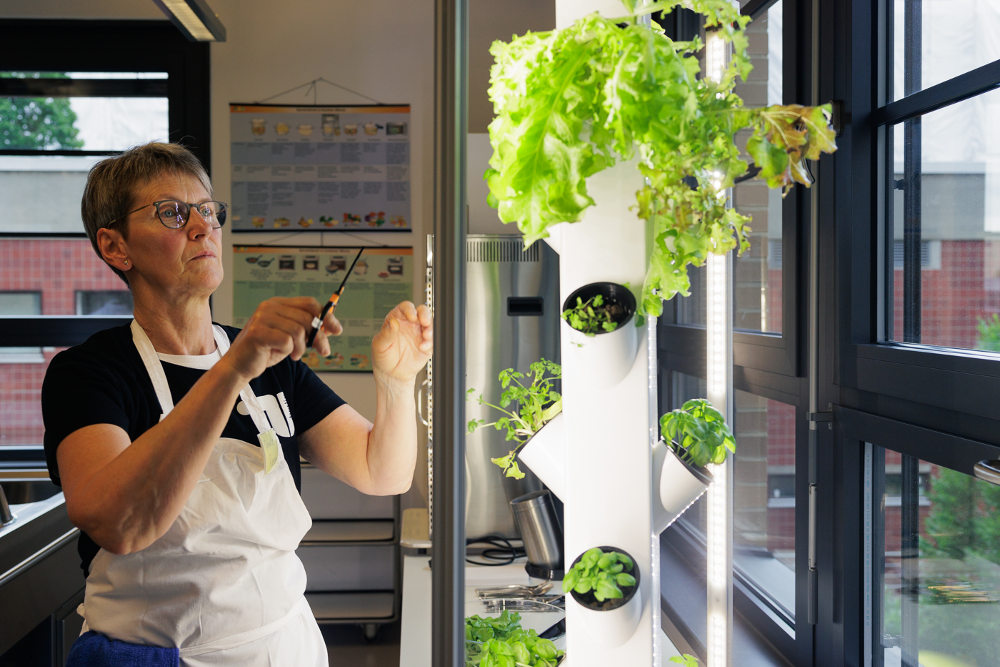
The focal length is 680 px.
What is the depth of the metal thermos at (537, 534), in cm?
178.6
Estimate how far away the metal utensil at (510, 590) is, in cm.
175.5
